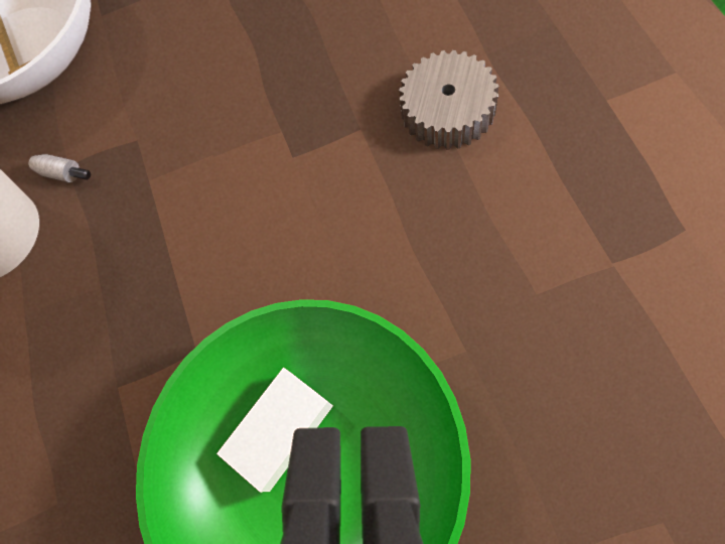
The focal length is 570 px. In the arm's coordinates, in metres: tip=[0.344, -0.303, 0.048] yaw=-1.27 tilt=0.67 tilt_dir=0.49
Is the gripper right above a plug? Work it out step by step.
Plug: pixel (57, 168)
Spot straight below the gripper: (394, 469)
Error right in the image ≈ -0.173 m
Error up in the image ≈ 0.156 m
Image right, in the arm's axes = (cos(yaw), sin(yaw)) = (cos(-1.27), sin(-1.27)) = (0.296, -0.955)
Image up, in the arm's axes = (-sin(yaw), cos(yaw)) = (0.955, 0.296)
Move = error right × image right + error up × image up = -0.173 × (0.296, -0.955) + 0.156 × (0.955, 0.296) = (0.098, 0.211) m
Target = tip + move = (0.344, -0.303) + (0.098, 0.211) = (0.442, -0.092) m
Distance to move = √(0.098² + 0.211²) = 0.233 m
Lined up (within 0.02 m)? 0.233 ≥ 0.02, so no
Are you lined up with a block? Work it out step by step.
Block: pixel (273, 430)
Spot straight below the gripper: (394, 469)
Error right in the image ≈ -0.047 m
Error up in the image ≈ 0.016 m
Image right, in the arm's axes = (cos(yaw), sin(yaw)) = (cos(-1.27), sin(-1.27)) = (0.296, -0.955)
Image up, in the arm's axes = (-sin(yaw), cos(yaw)) = (0.955, 0.296)
Move = error right × image right + error up × image up = -0.047 × (0.296, -0.955) + 0.016 × (0.955, 0.296) = (0.001, 0.050) m
Target = tip + move = (0.344, -0.303) + (0.001, 0.050) = (0.345, -0.253) m
Distance to move = √(0.001² + 0.050²) = 0.050 m
Lined up (within 0.02 m)? 0.050 ≥ 0.02, so no
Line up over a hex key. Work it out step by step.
Hex key: pixel (8, 50)
Spot straight below the gripper: (394, 469)
Error right in the image ≈ -0.220 m
Error up in the image ≈ 0.240 m
Image right, in the arm's axes = (cos(yaw), sin(yaw)) = (cos(-1.27), sin(-1.27)) = (0.296, -0.955)
Image up, in the arm's axes = (-sin(yaw), cos(yaw)) = (0.955, 0.296)
Move = error right × image right + error up × image up = -0.220 × (0.296, -0.955) + 0.240 × (0.955, 0.296) = (0.164, 0.281) m
Target = tip + move = (0.344, -0.303) + (0.164, 0.281) = (0.508, -0.022) m
Distance to move = √(0.164² + 0.281²) = 0.325 m
Lined up before the move (within 0.02 m)? 0.325 ≥ 0.02, so no
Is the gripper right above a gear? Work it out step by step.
Gear: pixel (448, 100)
Spot straight below the gripper: (394, 469)
Error right in the image ≈ 0.035 m
Error up in the image ≈ 0.172 m
Image right, in the arm's axes = (cos(yaw), sin(yaw)) = (cos(-1.27), sin(-1.27)) = (0.296, -0.955)
Image up, in the arm's axes = (-sin(yaw), cos(yaw)) = (0.955, 0.296)
Move = error right × image right + error up × image up = 0.035 × (0.296, -0.955) + 0.172 × (0.955, 0.296) = (0.175, 0.017) m
Target = tip + move = (0.344, -0.303) + (0.175, 0.017) = (0.519, -0.286) m
Distance to move = √(0.175² + 0.017²) = 0.176 m
Lined up (within 0.02 m)? 0.176 ≥ 0.02, so no
